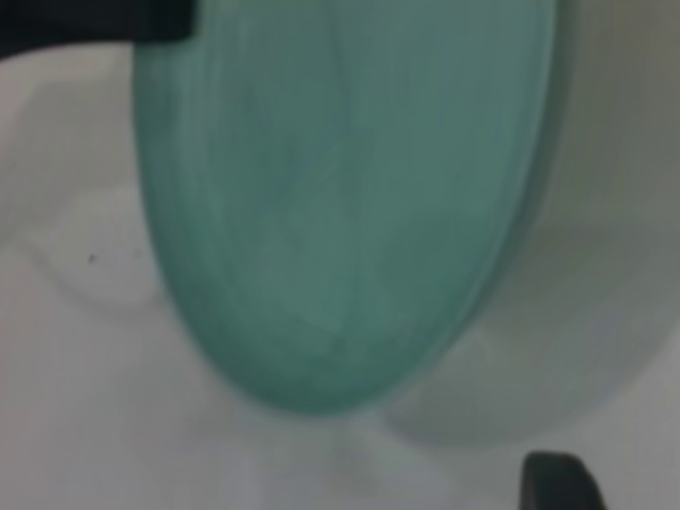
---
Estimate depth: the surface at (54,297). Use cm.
Roughly 41.6 centimeters
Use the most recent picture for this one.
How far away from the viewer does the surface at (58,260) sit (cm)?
Roughly 42.2 centimeters
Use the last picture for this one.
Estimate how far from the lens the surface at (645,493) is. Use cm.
Roughly 24.7 centimeters
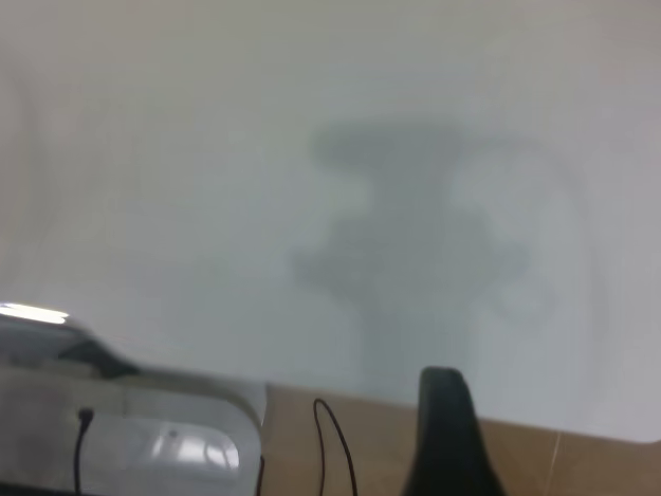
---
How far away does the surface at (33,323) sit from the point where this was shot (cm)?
Roughly 42.6 centimeters
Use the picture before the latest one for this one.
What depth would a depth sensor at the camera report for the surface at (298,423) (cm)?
Roughly 32.0 centimeters
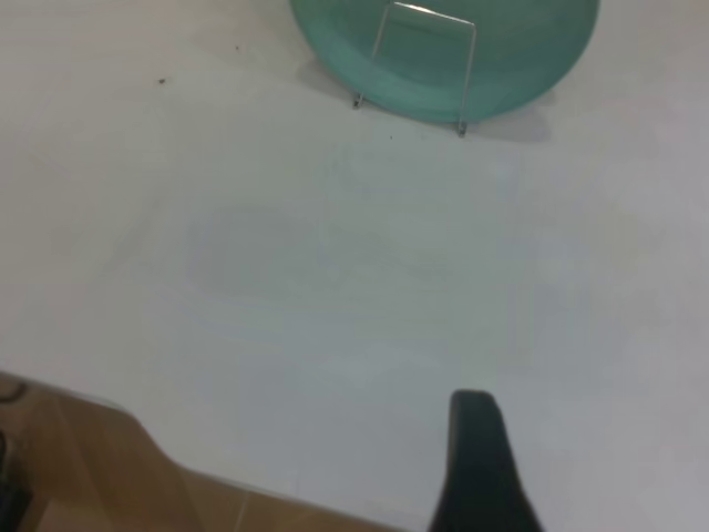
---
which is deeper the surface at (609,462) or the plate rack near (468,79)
The plate rack near (468,79)
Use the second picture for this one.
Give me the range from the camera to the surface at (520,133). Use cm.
Roughly 42.9 centimeters
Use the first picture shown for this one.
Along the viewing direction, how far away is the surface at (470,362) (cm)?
Roughly 28.8 centimeters
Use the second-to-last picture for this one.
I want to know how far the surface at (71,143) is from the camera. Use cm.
Roughly 40.9 centimeters
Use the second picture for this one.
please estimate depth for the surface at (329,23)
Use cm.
Roughly 40.8 centimeters
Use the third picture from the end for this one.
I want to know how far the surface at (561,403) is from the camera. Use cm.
Roughly 26.7 centimeters
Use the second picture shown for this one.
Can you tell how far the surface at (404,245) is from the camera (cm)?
Roughly 43.5 centimeters
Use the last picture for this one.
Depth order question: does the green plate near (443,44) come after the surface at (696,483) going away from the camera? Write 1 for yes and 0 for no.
1
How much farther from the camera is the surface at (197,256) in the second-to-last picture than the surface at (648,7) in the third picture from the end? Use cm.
13.9 centimeters
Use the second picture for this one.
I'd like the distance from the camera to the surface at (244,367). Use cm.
Roughly 44.0 centimeters
